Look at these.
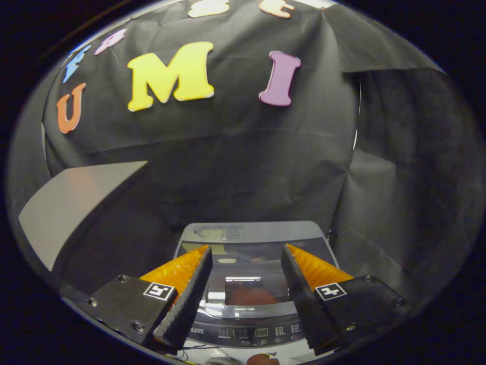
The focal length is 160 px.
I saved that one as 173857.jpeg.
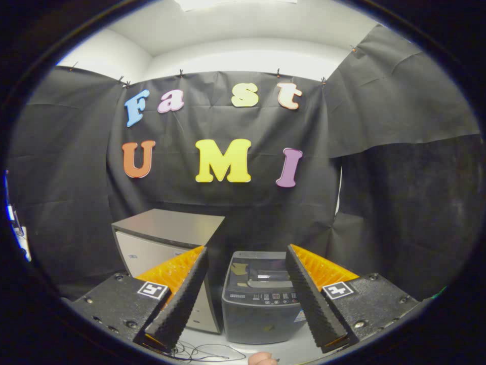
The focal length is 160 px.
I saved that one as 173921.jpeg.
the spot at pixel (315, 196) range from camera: 996 millimetres
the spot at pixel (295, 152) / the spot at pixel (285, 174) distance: 189 millimetres
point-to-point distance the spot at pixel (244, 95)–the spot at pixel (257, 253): 1132 millimetres
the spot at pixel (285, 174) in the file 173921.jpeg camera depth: 1034 millimetres
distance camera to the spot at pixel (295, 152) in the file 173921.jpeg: 1018 millimetres
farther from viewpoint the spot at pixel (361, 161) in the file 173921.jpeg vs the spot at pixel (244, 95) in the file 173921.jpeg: The spot at pixel (244, 95) in the file 173921.jpeg
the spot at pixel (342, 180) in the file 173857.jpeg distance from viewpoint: 620 millimetres
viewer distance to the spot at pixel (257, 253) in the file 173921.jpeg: 714 millimetres
